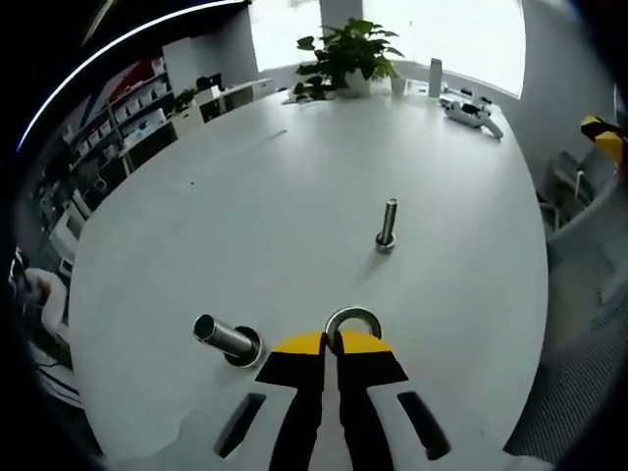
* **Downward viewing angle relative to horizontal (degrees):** 48°
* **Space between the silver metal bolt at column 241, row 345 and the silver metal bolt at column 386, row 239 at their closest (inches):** 5 inches
